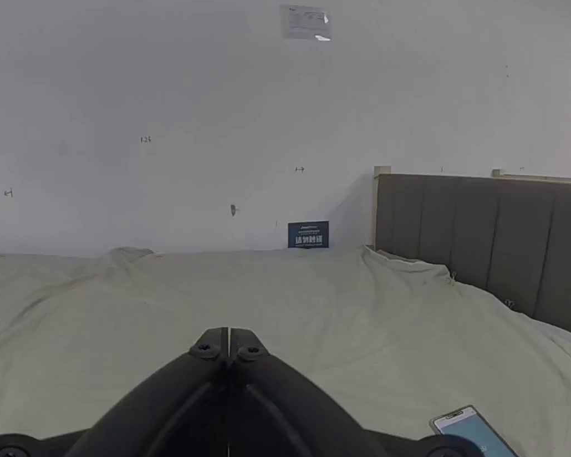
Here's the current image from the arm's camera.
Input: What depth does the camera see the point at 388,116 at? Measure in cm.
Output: 131.7
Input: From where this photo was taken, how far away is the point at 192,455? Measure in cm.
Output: 7.0
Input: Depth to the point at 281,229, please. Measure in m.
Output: 1.282
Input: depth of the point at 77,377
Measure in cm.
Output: 39.8
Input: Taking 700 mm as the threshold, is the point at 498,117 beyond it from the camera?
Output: yes
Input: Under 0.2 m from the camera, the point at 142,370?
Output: no
